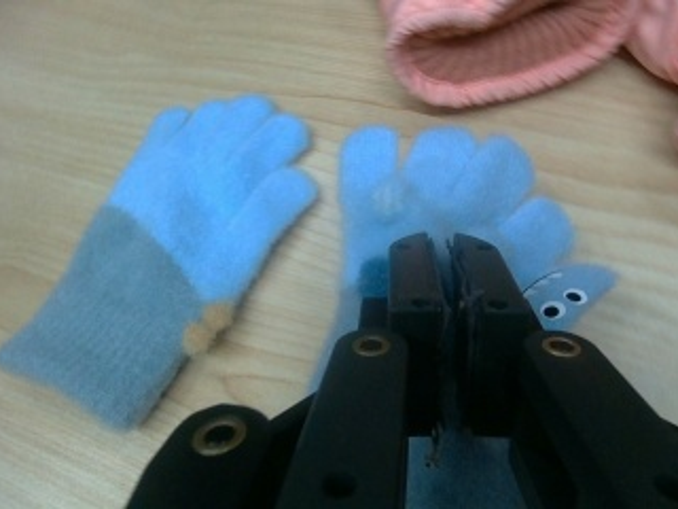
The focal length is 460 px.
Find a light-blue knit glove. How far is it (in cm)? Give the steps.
Pixel: (210, 194)
Opposite edges: (73, 397), (270, 105)
Size in the image = √((270 - 73)² + (397 - 105)²) = 352 px
Physical size ≈ 13.0 cm
Distance = focal length × physical size / size in the image = 460 × 13.0 / 352 = 17.0 cm
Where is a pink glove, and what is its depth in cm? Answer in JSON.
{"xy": [479, 51], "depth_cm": 17.6}
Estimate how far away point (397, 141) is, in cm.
18.5
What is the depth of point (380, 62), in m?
0.213
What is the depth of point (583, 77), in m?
0.195
